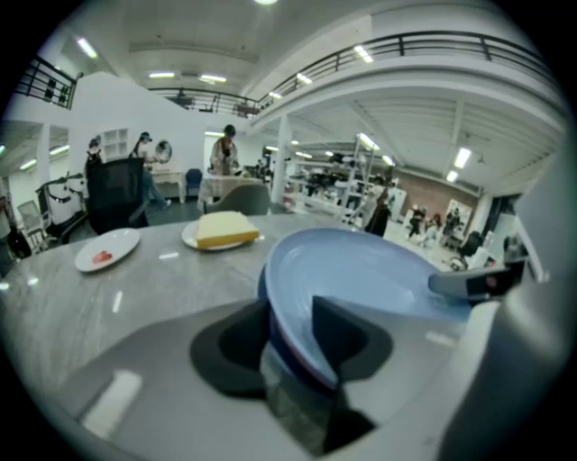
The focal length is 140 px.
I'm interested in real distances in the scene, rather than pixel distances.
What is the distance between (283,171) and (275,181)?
0.327 meters

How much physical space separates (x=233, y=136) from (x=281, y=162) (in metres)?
1.582

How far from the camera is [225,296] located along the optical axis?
0.477 feet

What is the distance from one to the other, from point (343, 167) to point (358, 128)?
2.406 meters

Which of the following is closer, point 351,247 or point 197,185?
point 351,247

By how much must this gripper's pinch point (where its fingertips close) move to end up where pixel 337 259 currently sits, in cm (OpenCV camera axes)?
(5.3, -1.6, 5.6)

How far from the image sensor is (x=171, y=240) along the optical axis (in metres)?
0.217

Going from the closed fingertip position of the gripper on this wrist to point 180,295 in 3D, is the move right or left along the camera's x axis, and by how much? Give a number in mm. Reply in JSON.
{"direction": "left", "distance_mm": 140}

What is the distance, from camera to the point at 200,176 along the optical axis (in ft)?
9.441

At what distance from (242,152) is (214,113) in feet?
6.015

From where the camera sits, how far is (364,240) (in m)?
0.190

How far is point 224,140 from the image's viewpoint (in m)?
1.696

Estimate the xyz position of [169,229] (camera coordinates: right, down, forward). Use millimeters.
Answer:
(-278, -4, 252)

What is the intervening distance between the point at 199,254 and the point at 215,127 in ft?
18.012

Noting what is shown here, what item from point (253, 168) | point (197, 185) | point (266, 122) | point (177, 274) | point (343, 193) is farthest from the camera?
point (253, 168)

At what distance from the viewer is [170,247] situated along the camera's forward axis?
0.200 meters

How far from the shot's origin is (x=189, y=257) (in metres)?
0.190

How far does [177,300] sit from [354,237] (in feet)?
0.823

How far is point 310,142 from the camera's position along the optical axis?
2.395 m

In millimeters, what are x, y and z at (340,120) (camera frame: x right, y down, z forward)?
(1318, -2933, 2860)

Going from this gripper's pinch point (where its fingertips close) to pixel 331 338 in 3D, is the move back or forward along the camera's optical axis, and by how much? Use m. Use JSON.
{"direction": "back", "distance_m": 0.031}

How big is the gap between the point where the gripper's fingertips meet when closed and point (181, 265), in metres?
0.184

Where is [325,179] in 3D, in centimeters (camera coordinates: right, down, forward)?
(64.3, -95.6, 238.1)

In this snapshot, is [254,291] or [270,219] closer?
[254,291]

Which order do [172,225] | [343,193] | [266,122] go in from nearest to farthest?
[172,225] → [343,193] → [266,122]

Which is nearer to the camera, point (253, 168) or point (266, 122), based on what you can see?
point (266, 122)

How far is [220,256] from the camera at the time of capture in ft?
0.685
